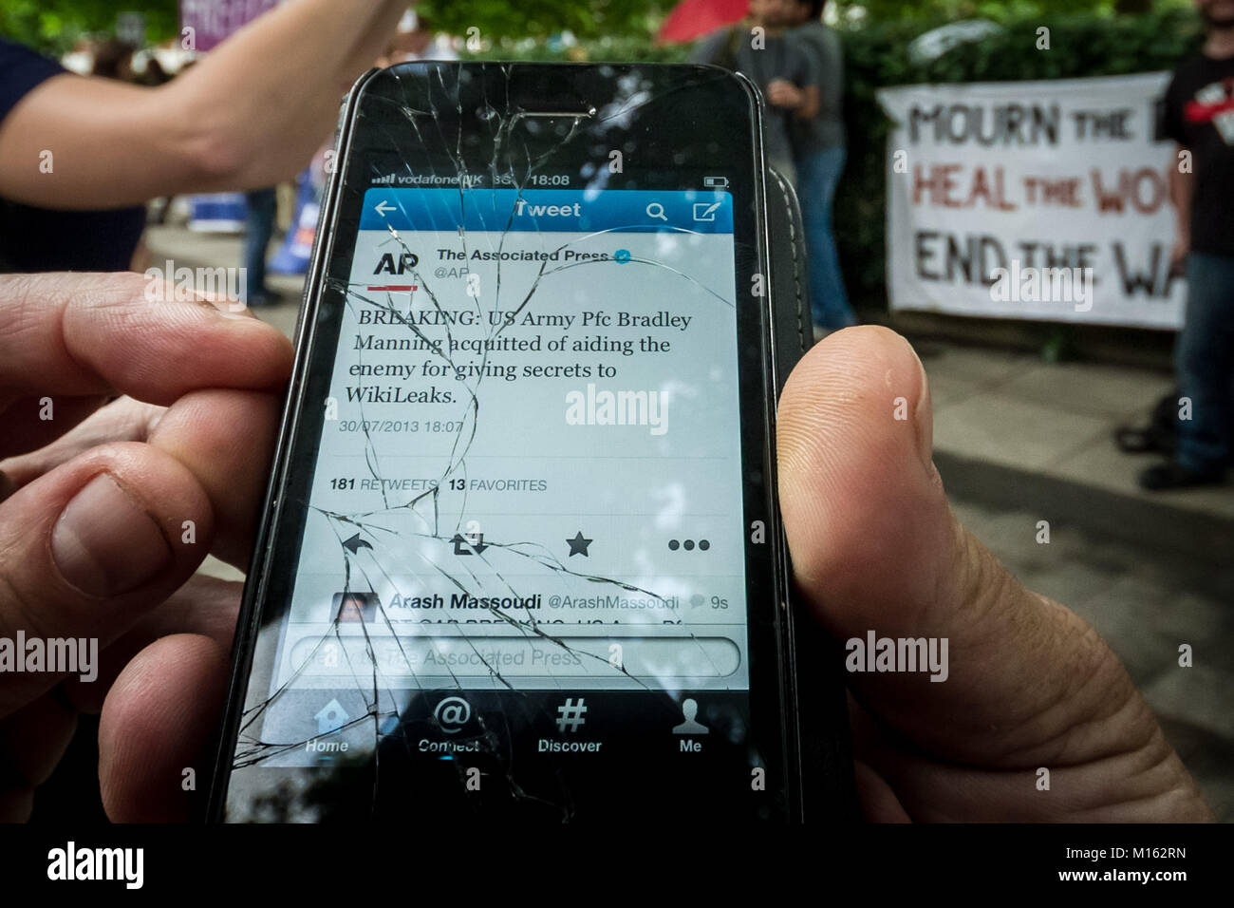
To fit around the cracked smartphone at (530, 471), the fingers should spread 6 centimeters.
